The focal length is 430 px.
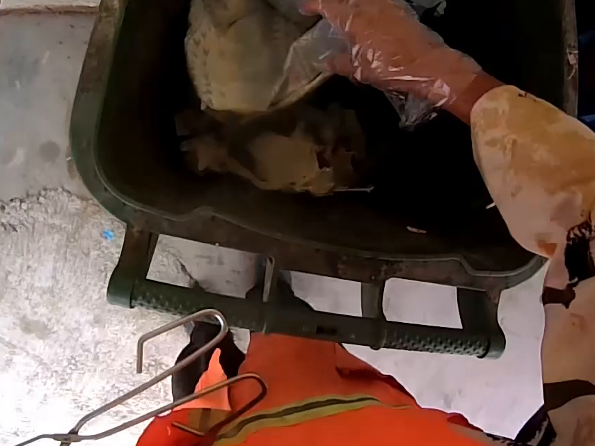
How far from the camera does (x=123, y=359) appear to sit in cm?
137.4

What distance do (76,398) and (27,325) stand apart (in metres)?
0.327

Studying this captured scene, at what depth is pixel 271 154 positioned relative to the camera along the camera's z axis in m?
0.786

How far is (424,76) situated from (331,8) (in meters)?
0.112

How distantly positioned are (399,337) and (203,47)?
511 mm

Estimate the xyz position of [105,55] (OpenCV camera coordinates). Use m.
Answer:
(-0.184, -0.160, 0.360)

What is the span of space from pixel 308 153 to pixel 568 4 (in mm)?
544

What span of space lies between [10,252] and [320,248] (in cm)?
138.7

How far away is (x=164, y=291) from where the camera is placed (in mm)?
361

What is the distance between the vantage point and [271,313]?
37.1cm

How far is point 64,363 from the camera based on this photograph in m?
1.325

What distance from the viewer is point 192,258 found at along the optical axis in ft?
4.661

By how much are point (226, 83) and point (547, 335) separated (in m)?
0.542

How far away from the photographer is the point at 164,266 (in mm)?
1395

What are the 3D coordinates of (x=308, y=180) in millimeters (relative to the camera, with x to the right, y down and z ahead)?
(20, -80, 800)

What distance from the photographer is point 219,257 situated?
1419 millimetres

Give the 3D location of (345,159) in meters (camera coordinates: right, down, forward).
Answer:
(0.107, -0.140, 0.943)

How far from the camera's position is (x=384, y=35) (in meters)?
0.339
